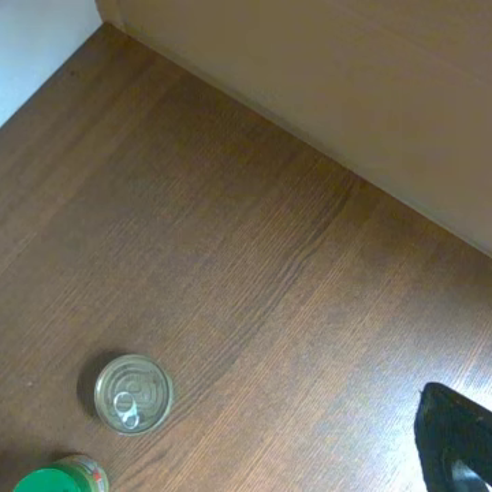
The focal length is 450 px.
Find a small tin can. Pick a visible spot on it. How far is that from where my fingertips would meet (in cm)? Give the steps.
Where the fingertips would meet: at (189, 407), depth ≈ 9.5 cm
Small tin can: at (134, 395), depth ≈ 43.5 cm
Ahead = object depth - fingertip depth = 43.5 - 9.5 = 34.0 cm
Right of the fingertips ≈ -5.4 cm
Down from the fingertips ≈ 11.4 cm
Total distance = sqrt(ahead^2 + right^2 + down^2) = sqrt(34.0^2 + (-5.4)^2 + 11.4^2) = 36.3 cm
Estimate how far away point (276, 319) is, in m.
0.477
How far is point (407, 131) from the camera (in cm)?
41.4
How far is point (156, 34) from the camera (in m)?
0.566
